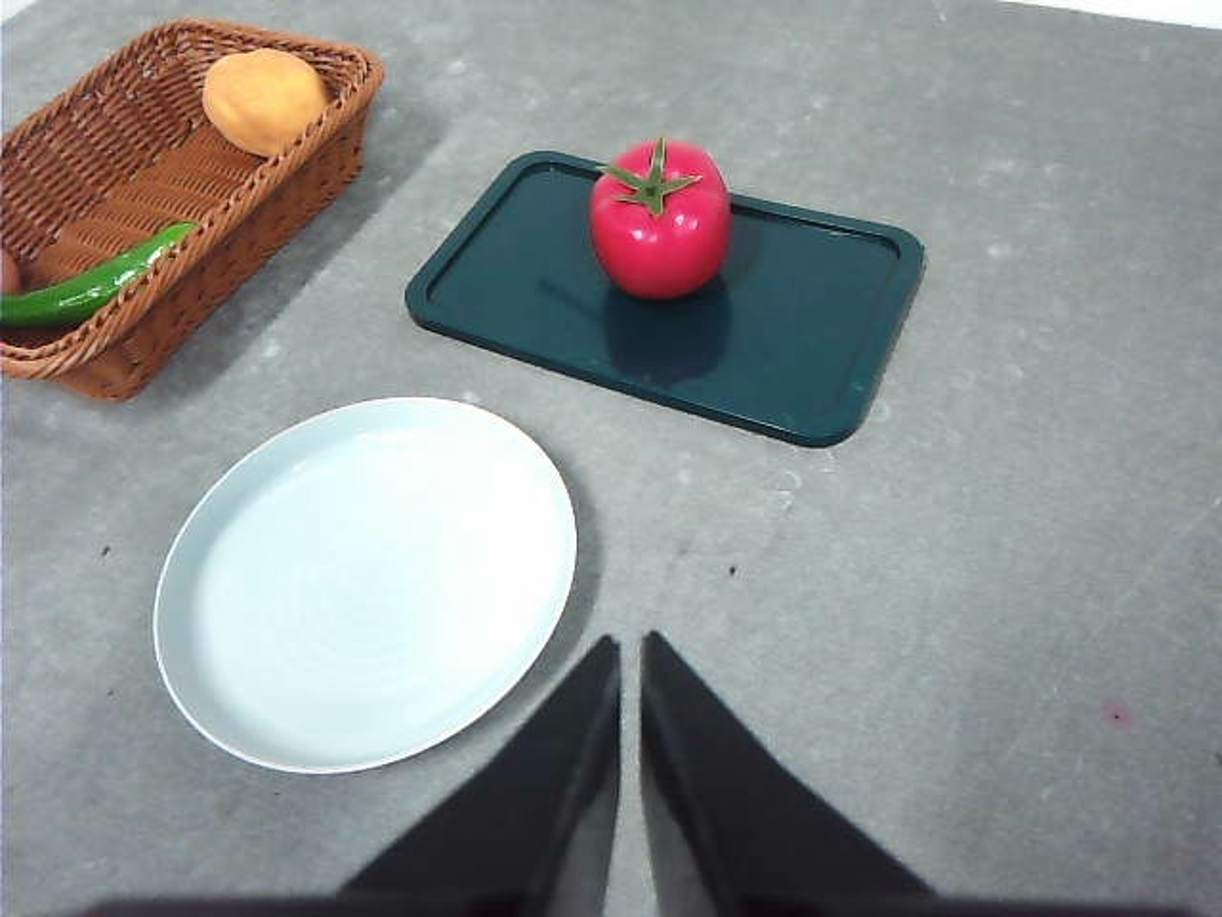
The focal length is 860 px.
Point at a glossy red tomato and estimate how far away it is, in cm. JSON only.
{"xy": [661, 220], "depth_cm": 43.8}
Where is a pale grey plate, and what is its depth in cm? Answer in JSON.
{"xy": [363, 572], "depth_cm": 39.3}
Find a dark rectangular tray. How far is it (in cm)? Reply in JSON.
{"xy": [823, 325], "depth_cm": 46.4}
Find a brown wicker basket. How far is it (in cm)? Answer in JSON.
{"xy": [113, 190], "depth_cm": 57.6}
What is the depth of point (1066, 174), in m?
0.525
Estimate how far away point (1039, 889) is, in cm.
30.4
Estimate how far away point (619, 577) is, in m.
0.388
